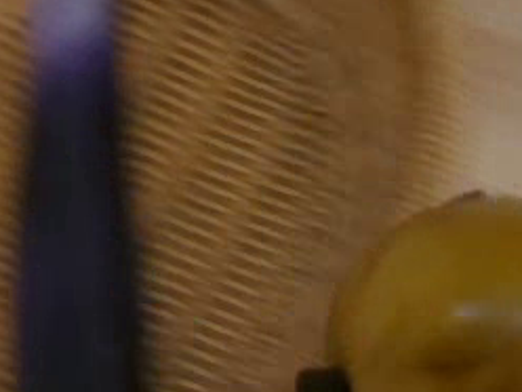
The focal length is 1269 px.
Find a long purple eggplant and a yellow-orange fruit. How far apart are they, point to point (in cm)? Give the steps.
Long purple eggplant: at (74, 276), depth: about 40.6 cm
Yellow-orange fruit: at (505, 386), depth: about 16.0 cm
Difference in the image plane: about 9.1 cm
Depth difference = 40.6 - 16.0 = 24.6 cm
Total distance = sqrt(difference in the image plane^2 + depth difference^2) = sqrt(9.1^2 + 24.6^2) = 26.2 cm
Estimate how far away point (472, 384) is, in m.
0.161
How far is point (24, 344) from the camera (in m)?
0.402
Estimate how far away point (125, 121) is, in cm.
43.6
